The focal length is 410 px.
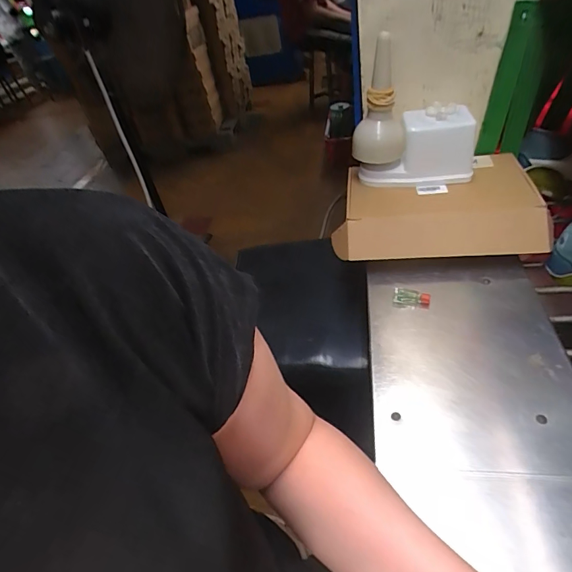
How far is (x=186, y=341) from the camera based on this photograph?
0.648 feet

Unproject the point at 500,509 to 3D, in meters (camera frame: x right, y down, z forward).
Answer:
(0.204, 0.213, 0.388)

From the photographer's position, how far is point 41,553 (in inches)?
5.56

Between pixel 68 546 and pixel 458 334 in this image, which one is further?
pixel 458 334

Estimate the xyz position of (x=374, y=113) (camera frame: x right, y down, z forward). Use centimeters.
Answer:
(14.3, -27.7, 65.5)

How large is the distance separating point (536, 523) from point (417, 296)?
0.306 metres

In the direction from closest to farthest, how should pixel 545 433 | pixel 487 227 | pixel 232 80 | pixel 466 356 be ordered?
pixel 545 433 → pixel 466 356 → pixel 487 227 → pixel 232 80

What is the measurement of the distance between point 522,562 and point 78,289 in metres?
0.420

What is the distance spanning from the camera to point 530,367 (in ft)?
1.632

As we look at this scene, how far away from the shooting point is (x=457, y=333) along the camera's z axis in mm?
549

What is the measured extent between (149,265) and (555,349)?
51.6cm

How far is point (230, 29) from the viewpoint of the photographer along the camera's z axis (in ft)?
7.370

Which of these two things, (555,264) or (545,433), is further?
(555,264)

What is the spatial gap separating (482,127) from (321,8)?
1580 mm

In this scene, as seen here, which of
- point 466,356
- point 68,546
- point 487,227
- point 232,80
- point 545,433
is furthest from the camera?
point 232,80

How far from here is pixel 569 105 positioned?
2.824 ft

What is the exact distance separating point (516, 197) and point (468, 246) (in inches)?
4.66

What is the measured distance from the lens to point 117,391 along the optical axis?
16.9 cm

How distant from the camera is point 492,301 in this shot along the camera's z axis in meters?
0.592

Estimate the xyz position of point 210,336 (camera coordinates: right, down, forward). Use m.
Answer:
(-0.040, 0.027, 0.216)

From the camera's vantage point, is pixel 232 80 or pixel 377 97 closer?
pixel 377 97

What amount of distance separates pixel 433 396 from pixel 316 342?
29.8cm

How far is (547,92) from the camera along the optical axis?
80.5 cm
